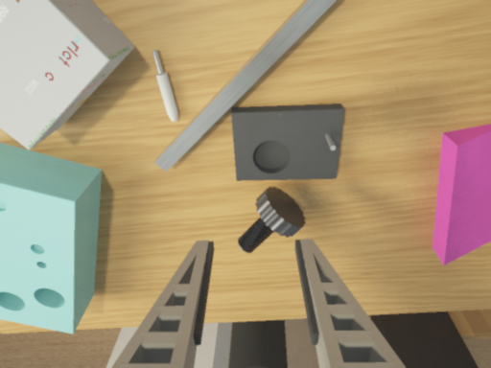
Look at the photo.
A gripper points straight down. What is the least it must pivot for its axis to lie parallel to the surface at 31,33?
~90°
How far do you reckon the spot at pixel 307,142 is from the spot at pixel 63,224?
~9 in
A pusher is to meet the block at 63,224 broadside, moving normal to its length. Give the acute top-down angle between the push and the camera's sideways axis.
~13°
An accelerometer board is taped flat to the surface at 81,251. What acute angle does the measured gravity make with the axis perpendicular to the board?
~90°
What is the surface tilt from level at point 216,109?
~0°
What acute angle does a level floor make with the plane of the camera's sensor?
~33°
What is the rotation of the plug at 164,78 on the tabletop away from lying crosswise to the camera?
~81°
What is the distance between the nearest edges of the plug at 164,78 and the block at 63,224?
~4 in
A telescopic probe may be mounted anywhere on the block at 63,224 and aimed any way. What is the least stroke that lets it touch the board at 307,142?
~5 in
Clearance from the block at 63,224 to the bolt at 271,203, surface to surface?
~6 in
